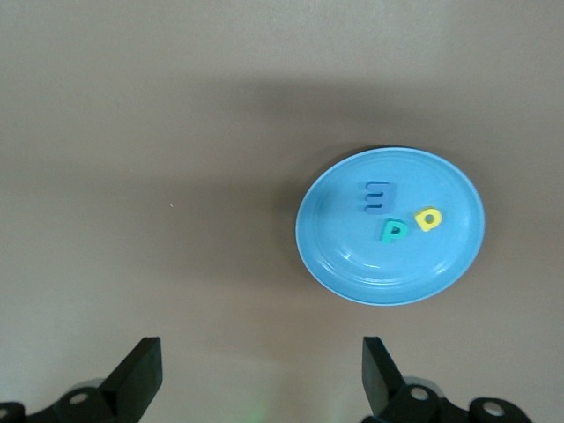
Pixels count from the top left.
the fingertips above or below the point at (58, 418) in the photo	Above
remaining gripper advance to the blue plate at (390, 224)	8.5 inches
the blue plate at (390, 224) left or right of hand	Right
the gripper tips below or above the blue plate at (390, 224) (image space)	Below
